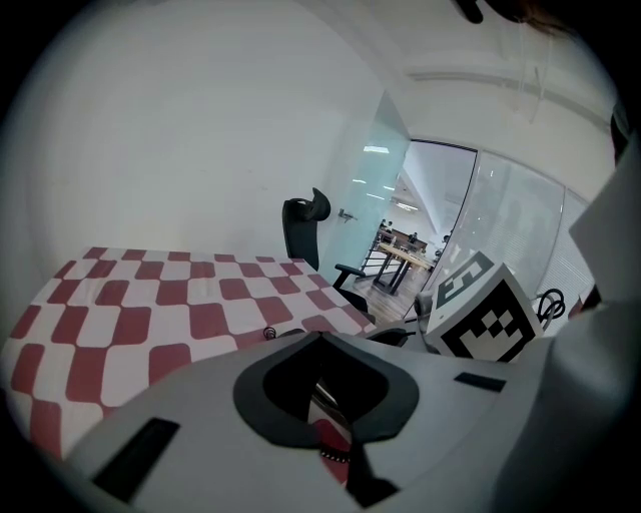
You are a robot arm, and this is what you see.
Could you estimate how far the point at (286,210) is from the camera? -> roughly 630 mm
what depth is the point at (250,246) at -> roughly 1039 mm
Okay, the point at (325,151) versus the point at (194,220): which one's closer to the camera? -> the point at (194,220)
